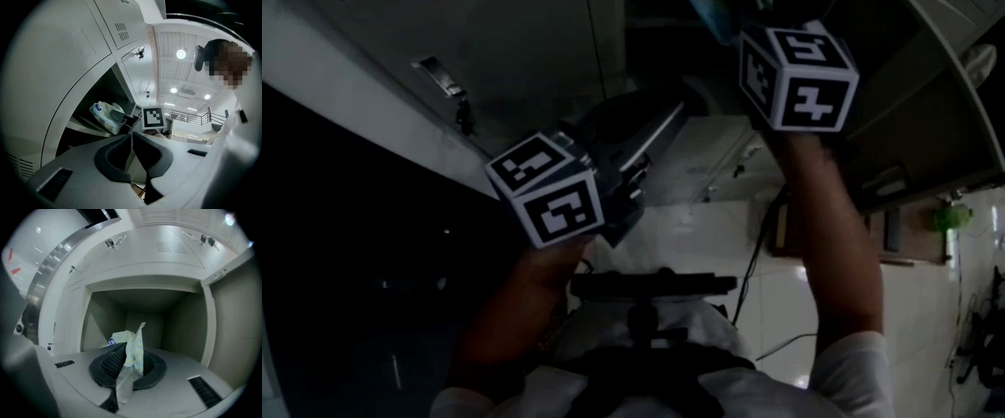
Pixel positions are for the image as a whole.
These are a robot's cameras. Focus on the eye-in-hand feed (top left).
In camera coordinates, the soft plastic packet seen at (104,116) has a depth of 21.7cm.
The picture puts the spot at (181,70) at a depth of 274.2cm.
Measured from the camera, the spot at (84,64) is 9.4cm away.
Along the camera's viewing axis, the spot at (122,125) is 21.5cm out.
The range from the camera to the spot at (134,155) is 25.5cm.
